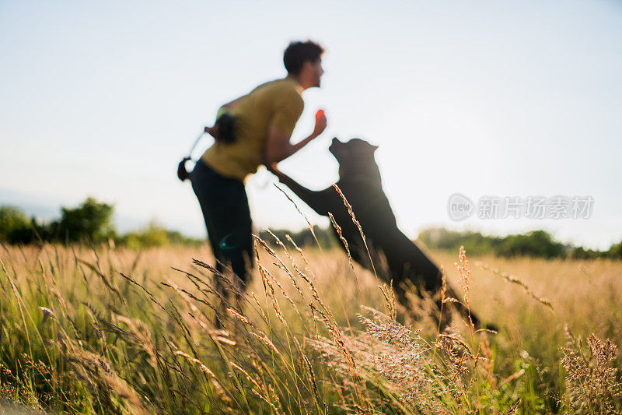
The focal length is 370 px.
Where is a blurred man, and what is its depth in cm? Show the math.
Location: (248, 150)
Opposite edges: (218, 269), (302, 43)
Size in pixels = sqrt((302 - 218)^2 + (269 - 43)^2) = 241 px
Real size ≈ 137.2 cm
Distance = focal length * real size / size in pixels = 370 * 137.2 / 241 = 210.6 cm
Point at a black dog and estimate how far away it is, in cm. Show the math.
Location: (371, 220)
Opposite edges: (329, 147), (475, 323)
Size in pixels = sqrt((475 - 329)^2 + (323 - 147)^2) = 229 px
Real size ≈ 118.2 cm
Distance = focal length * real size / size in pixels = 370 * 118.2 / 229 = 191.0 cm
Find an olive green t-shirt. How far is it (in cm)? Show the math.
Location: (256, 127)
Opposite edges: (218, 172), (295, 79)
Size in pixels = sqrt((295 - 218)^2 + (172 - 79)^2) = 121 px
Real size ≈ 67.7 cm
Distance = focal length * real size / size in pixels = 370 * 67.7 / 121 = 207.0 cm
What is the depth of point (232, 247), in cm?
214.4
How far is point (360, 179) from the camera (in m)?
1.895
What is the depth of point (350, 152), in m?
1.940
